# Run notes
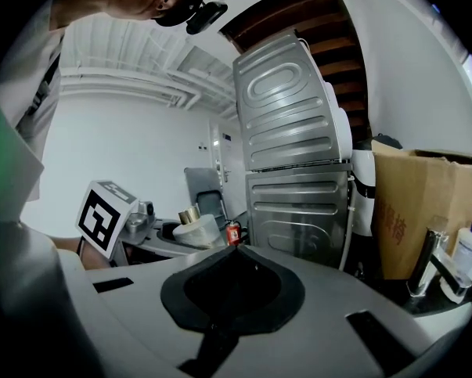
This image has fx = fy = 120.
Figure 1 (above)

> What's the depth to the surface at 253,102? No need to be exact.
About 56 centimetres
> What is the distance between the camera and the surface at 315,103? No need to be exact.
About 38 centimetres
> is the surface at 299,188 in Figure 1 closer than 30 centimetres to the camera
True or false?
False
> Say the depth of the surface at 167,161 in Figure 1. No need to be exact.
About 159 centimetres
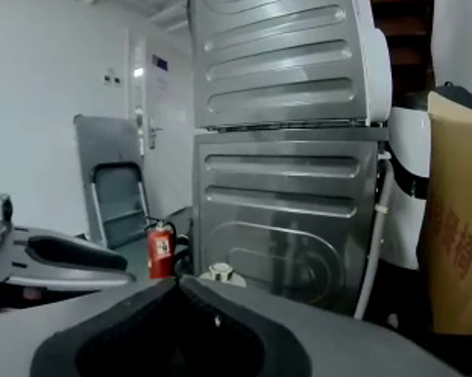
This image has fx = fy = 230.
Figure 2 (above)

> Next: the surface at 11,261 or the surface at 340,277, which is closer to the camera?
The surface at 11,261
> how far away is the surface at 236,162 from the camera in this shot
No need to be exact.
About 65 centimetres
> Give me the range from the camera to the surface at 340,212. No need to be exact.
About 55 centimetres
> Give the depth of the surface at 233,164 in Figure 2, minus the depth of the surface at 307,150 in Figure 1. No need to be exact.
21 centimetres
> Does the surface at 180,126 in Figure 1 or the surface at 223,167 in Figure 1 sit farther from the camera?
The surface at 223,167 in Figure 1
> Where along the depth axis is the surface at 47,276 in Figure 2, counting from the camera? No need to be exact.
About 11 centimetres
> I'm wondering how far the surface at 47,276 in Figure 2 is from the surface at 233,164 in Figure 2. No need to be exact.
About 56 centimetres
